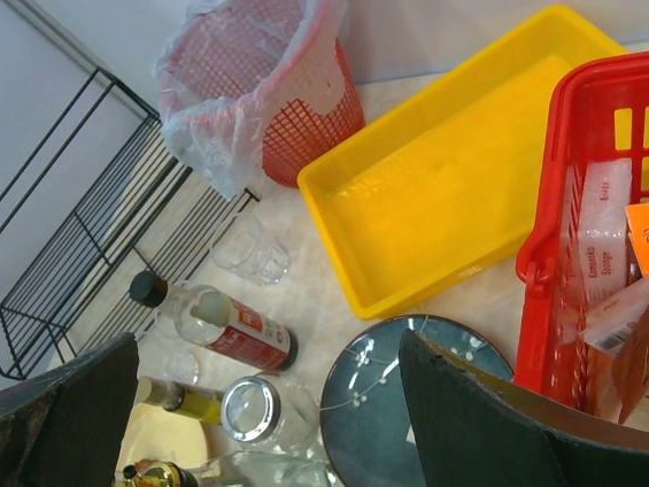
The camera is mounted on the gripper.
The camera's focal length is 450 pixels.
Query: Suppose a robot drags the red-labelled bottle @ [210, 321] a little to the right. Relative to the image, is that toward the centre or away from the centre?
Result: Toward the centre.
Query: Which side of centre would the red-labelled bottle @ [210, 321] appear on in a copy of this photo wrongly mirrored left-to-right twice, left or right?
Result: Left.
